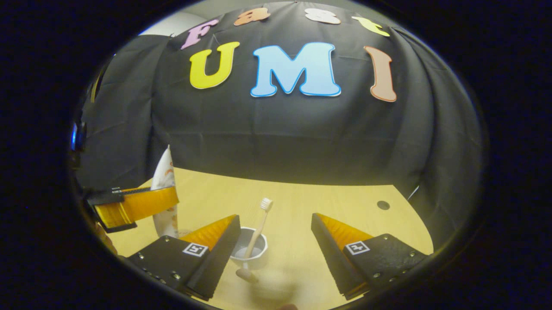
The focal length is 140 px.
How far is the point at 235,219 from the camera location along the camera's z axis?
134 mm

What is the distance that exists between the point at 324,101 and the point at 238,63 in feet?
1.494

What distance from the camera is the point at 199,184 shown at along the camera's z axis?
18.52 inches

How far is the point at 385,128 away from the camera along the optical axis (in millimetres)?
437

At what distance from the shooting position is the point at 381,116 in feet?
1.395

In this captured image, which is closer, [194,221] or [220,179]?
[194,221]

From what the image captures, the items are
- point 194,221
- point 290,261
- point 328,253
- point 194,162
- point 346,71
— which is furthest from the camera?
point 194,162

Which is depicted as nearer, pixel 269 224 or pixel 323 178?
pixel 269 224

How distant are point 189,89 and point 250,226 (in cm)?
81.1

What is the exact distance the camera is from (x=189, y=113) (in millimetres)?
611

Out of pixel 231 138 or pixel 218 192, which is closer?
pixel 218 192

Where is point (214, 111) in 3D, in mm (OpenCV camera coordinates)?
(-301, -261, 585)

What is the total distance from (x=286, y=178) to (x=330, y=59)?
629 mm

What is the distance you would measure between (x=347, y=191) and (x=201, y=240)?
0.495m

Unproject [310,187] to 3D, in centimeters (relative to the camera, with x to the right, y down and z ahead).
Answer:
(12.4, 12.1, 49.4)

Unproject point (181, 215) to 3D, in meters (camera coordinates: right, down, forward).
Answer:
(-0.283, 0.189, 0.304)

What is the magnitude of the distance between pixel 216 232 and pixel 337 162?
0.536 meters

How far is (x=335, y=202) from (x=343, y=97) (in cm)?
43.6

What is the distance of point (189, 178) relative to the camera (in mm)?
502

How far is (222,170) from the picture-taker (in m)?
0.670

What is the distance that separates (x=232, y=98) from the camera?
21.67 inches

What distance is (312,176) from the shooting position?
57.8cm

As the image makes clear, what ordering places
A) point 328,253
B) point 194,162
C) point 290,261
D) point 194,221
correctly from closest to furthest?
point 328,253 → point 290,261 → point 194,221 → point 194,162
